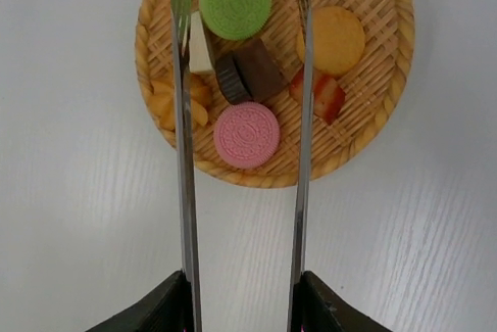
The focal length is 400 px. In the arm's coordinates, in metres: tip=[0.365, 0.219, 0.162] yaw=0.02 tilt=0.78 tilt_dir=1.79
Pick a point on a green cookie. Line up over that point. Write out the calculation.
Green cookie: at (235, 2)
Going straight down, the gripper lands at: (282, 229)
Error right in the picture ≈ -0.026 m
Error up in the picture ≈ 0.143 m
Picture right, in the arm's axes = (cos(yaw), sin(yaw)) = (cos(0.02), sin(0.02)) = (1.000, 0.020)
Picture up, in the arm's axes = (-sin(yaw), cos(yaw)) = (-0.020, 1.000)
Move = error right * picture right + error up * picture up = -0.026 * (1.000, 0.020) + 0.143 * (-0.020, 1.000) = (-0.029, 0.142) m
Target = tip + move = (0.365, 0.219) + (-0.029, 0.142) = (0.336, 0.361) m
Length of the move = sqrt((-0.029)^2 + 0.142^2) = 0.145 m
Lined up before moving (within 0.02 m)? 0.145 >= 0.02, so no
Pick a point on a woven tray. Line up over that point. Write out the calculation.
Woven tray: at (375, 127)
Going straight down, the gripper lands at: (282, 229)
Error right in the picture ≈ 0.058 m
Error up in the picture ≈ 0.068 m
Picture right, in the arm's axes = (cos(yaw), sin(yaw)) = (cos(0.02), sin(0.02)) = (1.000, 0.020)
Picture up, in the arm's axes = (-sin(yaw), cos(yaw)) = (-0.020, 1.000)
Move = error right * picture right + error up * picture up = 0.058 * (1.000, 0.020) + 0.068 * (-0.020, 1.000) = (0.057, 0.069) m
Target = tip + move = (0.365, 0.219) + (0.057, 0.069) = (0.422, 0.288) m
Length of the move = sqrt(0.057^2 + 0.069^2) = 0.089 m
Lined up before moving (within 0.02 m)? 0.089 >= 0.02, so no
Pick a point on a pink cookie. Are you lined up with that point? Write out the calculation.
Pink cookie: at (246, 135)
Going straight down, the gripper lands at: (282, 229)
Error right in the picture ≈ -0.023 m
Error up in the picture ≈ 0.064 m
Picture right, in the arm's axes = (cos(yaw), sin(yaw)) = (cos(0.02), sin(0.02)) = (1.000, 0.020)
Picture up, in the arm's axes = (-sin(yaw), cos(yaw)) = (-0.020, 1.000)
Move = error right * picture right + error up * picture up = -0.023 * (1.000, 0.020) + 0.064 * (-0.020, 1.000) = (-0.024, 0.064) m
Target = tip + move = (0.365, 0.219) + (-0.024, 0.064) = (0.341, 0.283) m
Length of the move = sqrt((-0.024)^2 + 0.064^2) = 0.068 m
Lined up (within 0.02 m)? 0.068 >= 0.02, so no
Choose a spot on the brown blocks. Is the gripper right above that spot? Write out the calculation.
Brown blocks: at (246, 70)
Going straight down, the gripper lands at: (282, 229)
Error right in the picture ≈ -0.021 m
Error up in the picture ≈ 0.103 m
Picture right, in the arm's axes = (cos(yaw), sin(yaw)) = (cos(0.02), sin(0.02)) = (1.000, 0.020)
Picture up, in the arm's axes = (-sin(yaw), cos(yaw)) = (-0.020, 1.000)
Move = error right * picture right + error up * picture up = -0.021 * (1.000, 0.020) + 0.103 * (-0.020, 1.000) = (-0.023, 0.103) m
Target = tip + move = (0.365, 0.219) + (-0.023, 0.103) = (0.342, 0.322) m
Length of the move = sqrt((-0.023)^2 + 0.103^2) = 0.106 m
Lined up (within 0.02 m)? 0.106 >= 0.02, so no
